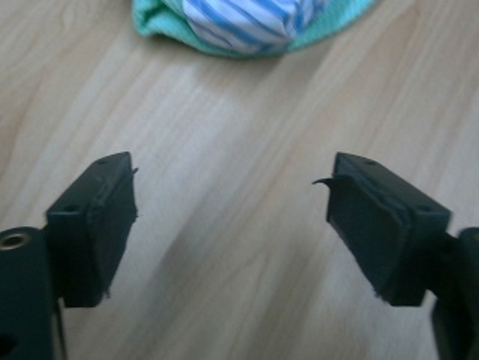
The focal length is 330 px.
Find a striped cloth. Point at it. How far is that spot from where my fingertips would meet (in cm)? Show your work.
Where the fingertips would meet: at (238, 185), depth ≈ 11.2 cm
Striped cloth: at (247, 26), depth ≈ 14.0 cm
Forward = object depth - fingertip depth = 14.0 - 11.2 = 2.8 cm
Right of the fingertips ≈ 0.7 cm
Down from the fingertips ≈ -6.9 cm
Distance = √(forward² + right² + down²) = √(2.8² + 0.7² + (-6.9)²) = 7.5 cm
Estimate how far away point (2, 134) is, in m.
0.15
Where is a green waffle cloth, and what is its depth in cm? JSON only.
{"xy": [330, 21], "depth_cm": 15.7}
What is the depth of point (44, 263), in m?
0.06
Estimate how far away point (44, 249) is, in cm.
6.6
